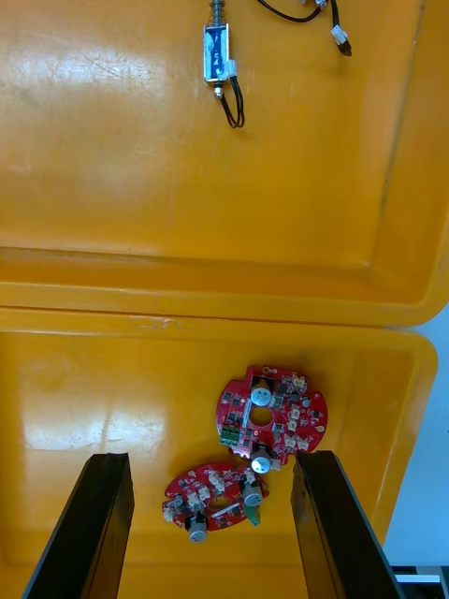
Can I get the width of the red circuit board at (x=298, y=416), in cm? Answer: 9.0 cm
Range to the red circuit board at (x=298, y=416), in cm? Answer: 29.7 cm
